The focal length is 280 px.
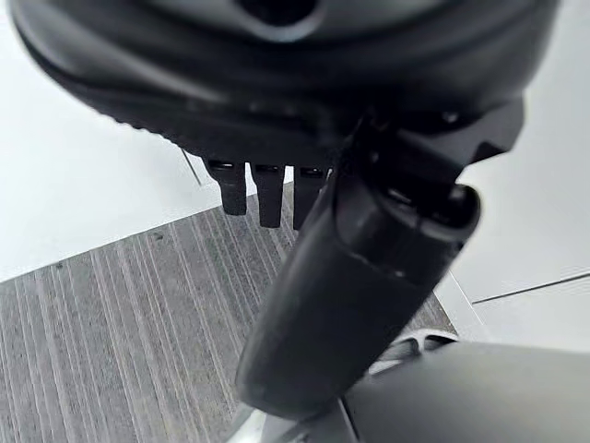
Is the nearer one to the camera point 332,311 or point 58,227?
point 332,311

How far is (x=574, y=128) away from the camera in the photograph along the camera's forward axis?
272 millimetres

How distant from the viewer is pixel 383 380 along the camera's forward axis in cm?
9.7

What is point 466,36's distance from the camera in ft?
0.144

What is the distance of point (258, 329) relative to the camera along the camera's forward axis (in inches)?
2.95

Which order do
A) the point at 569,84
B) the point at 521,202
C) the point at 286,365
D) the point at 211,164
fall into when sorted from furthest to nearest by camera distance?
the point at 521,202 → the point at 569,84 → the point at 211,164 → the point at 286,365

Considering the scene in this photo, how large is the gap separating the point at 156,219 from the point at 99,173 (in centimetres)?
19.4

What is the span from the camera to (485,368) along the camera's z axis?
0.218ft

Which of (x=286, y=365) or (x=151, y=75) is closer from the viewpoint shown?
(x=151, y=75)

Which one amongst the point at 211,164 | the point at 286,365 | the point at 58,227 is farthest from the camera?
the point at 58,227

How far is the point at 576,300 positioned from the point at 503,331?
0.606ft

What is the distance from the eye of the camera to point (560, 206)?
316mm

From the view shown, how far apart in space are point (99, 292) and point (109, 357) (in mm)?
138

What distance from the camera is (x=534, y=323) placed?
42.7 cm

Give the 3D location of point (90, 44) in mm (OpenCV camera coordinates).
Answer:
(-37, -32, 47)

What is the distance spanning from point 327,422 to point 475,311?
1.938 feet

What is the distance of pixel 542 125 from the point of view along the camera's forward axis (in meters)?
0.300

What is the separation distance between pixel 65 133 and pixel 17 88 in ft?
0.250

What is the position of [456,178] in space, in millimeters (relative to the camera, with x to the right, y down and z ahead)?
(31, -11, 58)

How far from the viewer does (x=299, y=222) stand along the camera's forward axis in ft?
0.419

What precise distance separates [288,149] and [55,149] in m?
0.480

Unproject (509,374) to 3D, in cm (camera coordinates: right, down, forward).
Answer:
(4.5, 3.1, 6.2)

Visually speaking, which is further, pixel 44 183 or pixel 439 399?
pixel 44 183
